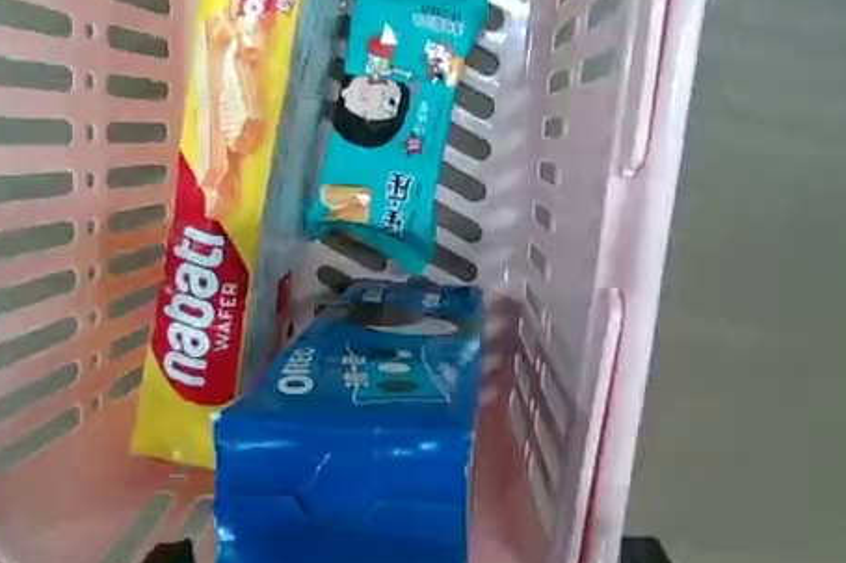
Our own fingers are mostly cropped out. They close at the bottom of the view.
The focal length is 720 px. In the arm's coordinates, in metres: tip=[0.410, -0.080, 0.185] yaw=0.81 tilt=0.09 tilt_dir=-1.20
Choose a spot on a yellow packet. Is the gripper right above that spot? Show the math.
Yellow packet: pixel (231, 177)
Spot straight below the gripper: (417, 526)
Gap right in the picture ≈ -0.064 m
Gap up in the picture ≈ 0.076 m
Picture right, in the arm's axes = (cos(yaw), sin(yaw)) = (cos(0.81), sin(0.81)) = (0.689, 0.724)
Picture up, in the arm's axes = (-sin(yaw), cos(yaw)) = (-0.724, 0.689)
Move = gap right × picture right + gap up × picture up = -0.064 × (0.689, 0.724) + 0.076 × (-0.724, 0.689) = (-0.099, 0.006) m
New position = tip + move = (0.410, -0.080) + (-0.099, 0.006) = (0.311, -0.074) m
Length of the move = √((-0.099)² + 0.006²) = 0.099 m
Lined up (within 0.02 m)? 0.099 ≥ 0.02, so no
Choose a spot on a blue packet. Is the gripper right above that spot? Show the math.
Blue packet: pixel (350, 484)
Spot straight below the gripper: (417, 526)
Gap right in the picture ≈ -0.015 m
Gap up in the picture ≈ 0.010 m
Picture right, in the arm's axes = (cos(yaw), sin(yaw)) = (cos(0.81), sin(0.81)) = (0.689, 0.724)
Picture up, in the arm's axes = (-sin(yaw), cos(yaw)) = (-0.724, 0.689)
Move = gap right × picture right + gap up × picture up = -0.015 × (0.689, 0.724) + 0.010 × (-0.724, 0.689) = (-0.018, -0.004) m
New position = tip + move = (0.410, -0.080) + (-0.018, -0.004) = (0.392, -0.084) m
Length of the move = √((-0.018)² + (-0.004)²) = 0.018 m
Lined up (within 0.02 m)? 0.018 < 0.02, so yes
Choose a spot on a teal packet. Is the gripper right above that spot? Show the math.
Teal packet: pixel (398, 93)
Spot straight below the gripper: (417, 526)
Gap right in the picture ≈ -0.017 m
Gap up in the picture ≈ 0.105 m
Picture right, in the arm's axes = (cos(yaw), sin(yaw)) = (cos(0.81), sin(0.81)) = (0.689, 0.724)
Picture up, in the arm's axes = (-sin(yaw), cos(yaw)) = (-0.724, 0.689)
Move = gap right × picture right + gap up × picture up = -0.017 × (0.689, 0.724) + 0.105 × (-0.724, 0.689) = (-0.088, 0.060) m
New position = tip + move = (0.410, -0.080) + (-0.088, 0.060) = (0.322, -0.020) m
Length of the move = √((-0.088)² + 0.060²) = 0.107 m
Lined up (within 0.02 m)? 0.107 ≥ 0.02, so no
